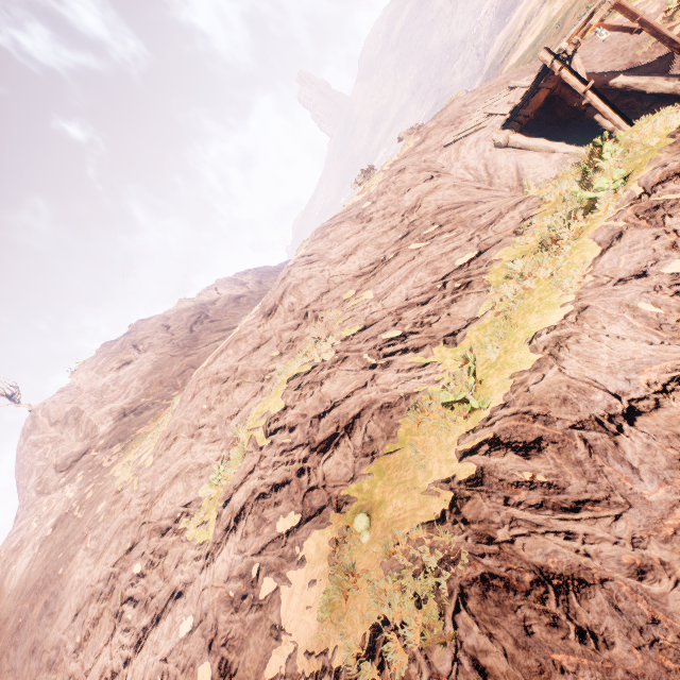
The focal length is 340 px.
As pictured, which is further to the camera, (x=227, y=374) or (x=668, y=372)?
(x=227, y=374)

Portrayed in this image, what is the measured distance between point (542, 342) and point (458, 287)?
3292mm

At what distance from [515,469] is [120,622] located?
10186 mm

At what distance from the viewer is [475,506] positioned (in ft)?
12.4

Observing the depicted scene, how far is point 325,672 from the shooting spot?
3.68 meters

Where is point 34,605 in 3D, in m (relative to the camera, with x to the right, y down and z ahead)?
(-11.88, 10.31, 13.23)

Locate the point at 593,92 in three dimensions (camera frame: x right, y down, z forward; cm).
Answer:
(682, -665, 915)

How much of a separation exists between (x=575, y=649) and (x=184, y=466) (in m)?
10.3

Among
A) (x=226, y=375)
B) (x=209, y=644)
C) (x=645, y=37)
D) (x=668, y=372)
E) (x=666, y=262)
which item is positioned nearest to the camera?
(x=668, y=372)

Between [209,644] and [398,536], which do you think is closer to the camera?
[398,536]

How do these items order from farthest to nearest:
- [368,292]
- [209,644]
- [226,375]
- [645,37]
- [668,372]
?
1. [645,37]
2. [226,375]
3. [368,292]
4. [209,644]
5. [668,372]

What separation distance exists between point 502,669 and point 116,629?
31.8ft

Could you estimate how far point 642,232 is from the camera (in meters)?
4.56

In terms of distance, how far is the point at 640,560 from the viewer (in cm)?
300

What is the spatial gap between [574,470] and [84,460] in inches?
1076

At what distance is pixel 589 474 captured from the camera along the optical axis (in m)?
3.46

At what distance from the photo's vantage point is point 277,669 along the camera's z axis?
443cm

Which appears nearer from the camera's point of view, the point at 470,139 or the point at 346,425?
the point at 346,425

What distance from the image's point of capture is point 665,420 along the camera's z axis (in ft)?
11.1

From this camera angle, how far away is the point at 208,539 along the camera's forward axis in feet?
23.9

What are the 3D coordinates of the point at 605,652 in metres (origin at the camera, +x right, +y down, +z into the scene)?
(2.18, 2.58, 2.80)

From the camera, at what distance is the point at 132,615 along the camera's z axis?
8047 millimetres

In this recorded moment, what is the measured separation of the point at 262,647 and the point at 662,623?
188 inches
